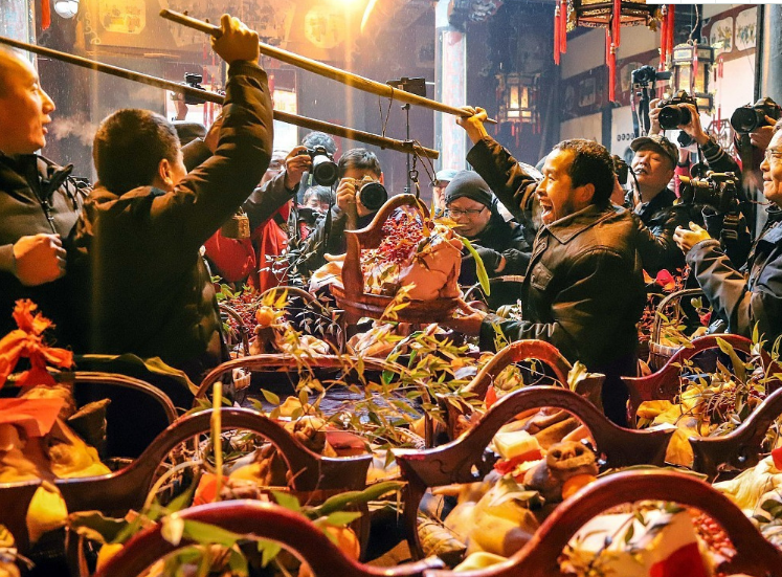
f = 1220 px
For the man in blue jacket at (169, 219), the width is 0.40 m.
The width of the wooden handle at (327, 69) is 0.04 m.
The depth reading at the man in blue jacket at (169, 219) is 3.86 m.
